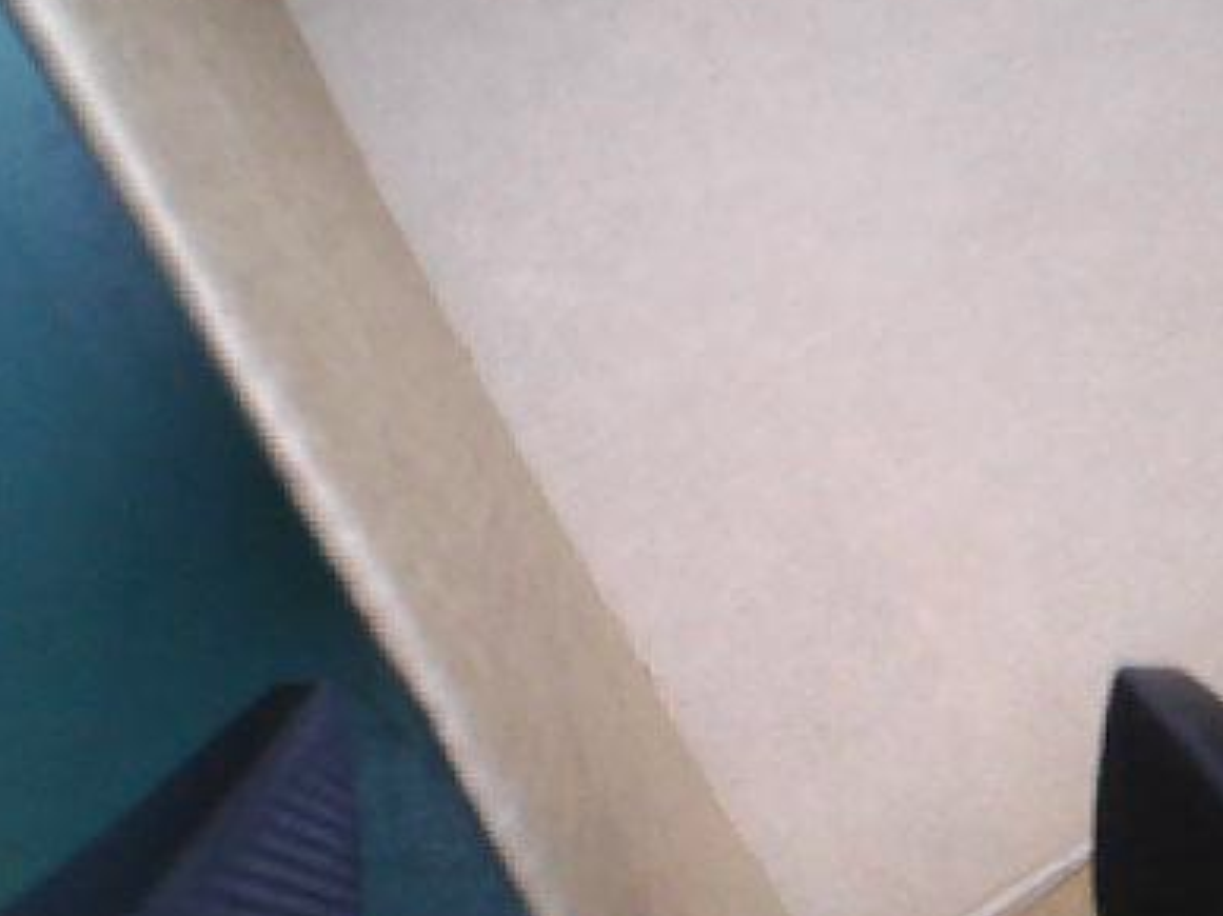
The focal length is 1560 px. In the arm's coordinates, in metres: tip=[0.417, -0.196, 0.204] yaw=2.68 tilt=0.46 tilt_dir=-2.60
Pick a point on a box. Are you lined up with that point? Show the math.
Box: at (845, 222)
Where the gripper would land: (532, 613)
Error right in the image ~ 0.049 m
Error up in the image ~ 0.058 m
Image right, in the arm's axes = (cos(yaw), sin(yaw)) = (cos(2.68), sin(2.68)) = (-0.895, 0.445)
Image up, in the arm's axes = (-sin(yaw), cos(yaw)) = (-0.445, -0.895)
Move = error right * image right + error up * image up = 0.049 * (-0.895, 0.445) + 0.058 * (-0.445, -0.895) = (-0.070, -0.030) m
New position = tip + move = (0.417, -0.196) + (-0.070, -0.030) = (0.347, -0.226) m
Length of the move = sqrt((-0.070)**2 + (-0.030)**2) = 0.076 m
Lined up (within 0.02 m)? 0.076 >= 0.02, so no
